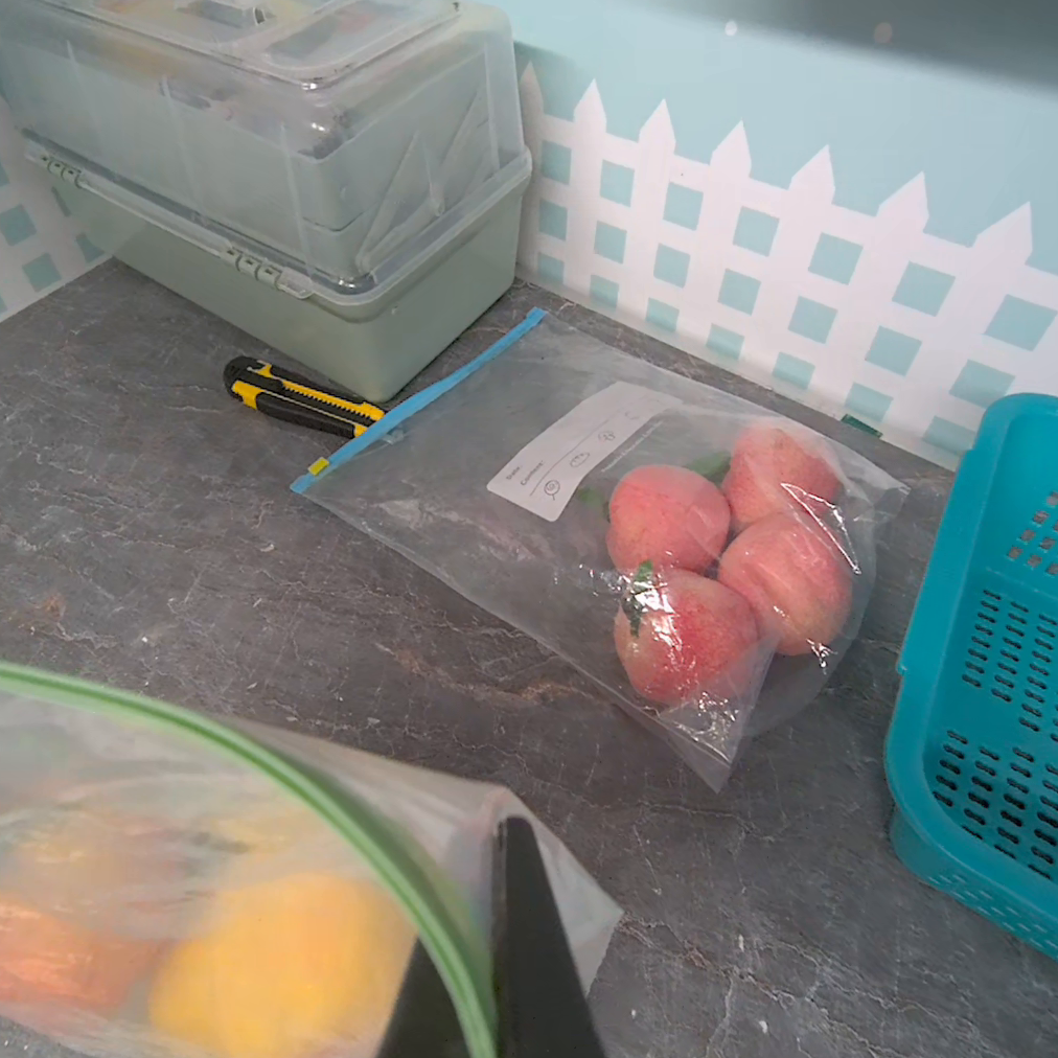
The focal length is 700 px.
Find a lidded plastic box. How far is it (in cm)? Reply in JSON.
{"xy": [260, 153], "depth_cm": 44.0}
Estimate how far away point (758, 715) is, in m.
0.399
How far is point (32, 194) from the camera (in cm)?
68.8
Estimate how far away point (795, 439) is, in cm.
42.6
